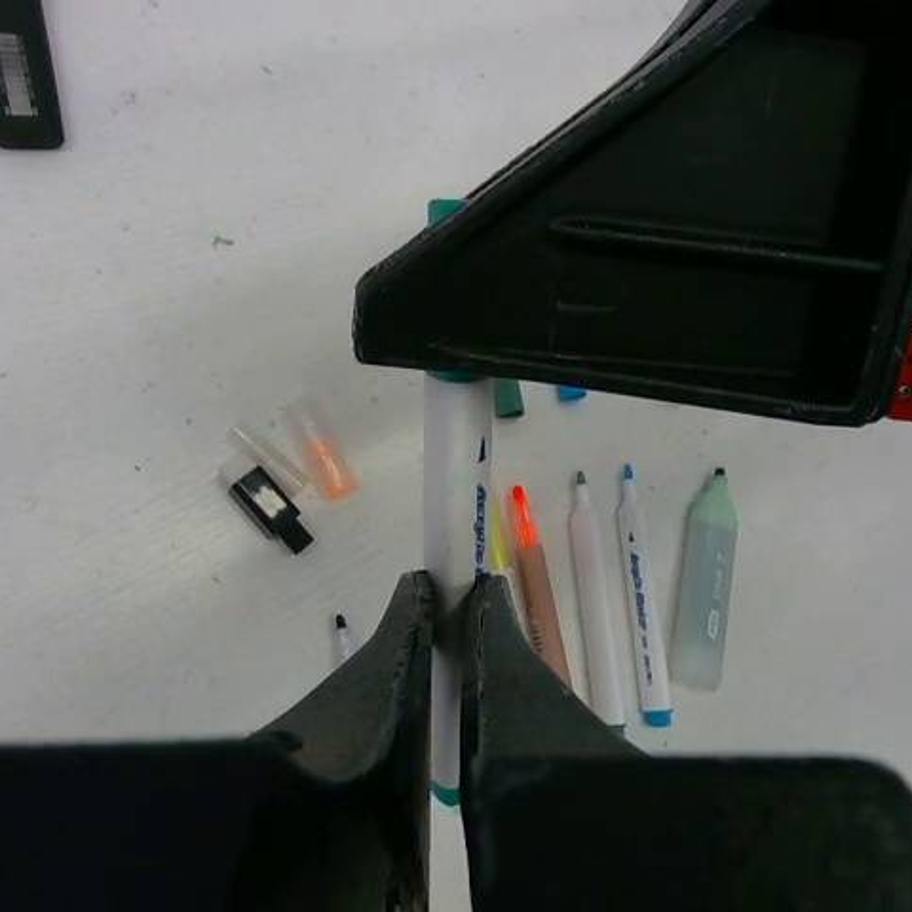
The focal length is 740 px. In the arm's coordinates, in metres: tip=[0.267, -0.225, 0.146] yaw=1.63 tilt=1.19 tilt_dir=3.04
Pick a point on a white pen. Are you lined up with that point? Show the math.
White pen: at (453, 475)
Where the gripper would land, going straight down: (340, 637)
Error right in the image ≈ -0.010 m, after correcting for the viewing angle (in raw pixels, the point is right of the landing spot)
Error up in the image ≈ 0.017 m
Image right, in the arm's axes = (cos(yaw), sin(yaw)) = (cos(1.63), sin(1.63)) = (-0.059, 0.998)
Image up, in the arm's axes = (-sin(yaw), cos(yaw)) = (-0.998, -0.059)
Move = error right * image right + error up * image up = -0.010 * (-0.059, 0.998) + 0.017 * (-0.998, -0.059) = (-0.016, -0.011) m
New position = tip + move = (0.267, -0.225) + (-0.016, -0.011) = (0.251, -0.236) m
Distance to move = sqrt((-0.016)^2 + (-0.011)^2) = 0.019 m
Lined up (within 0.02 m)? 0.019 < 0.02, so yes
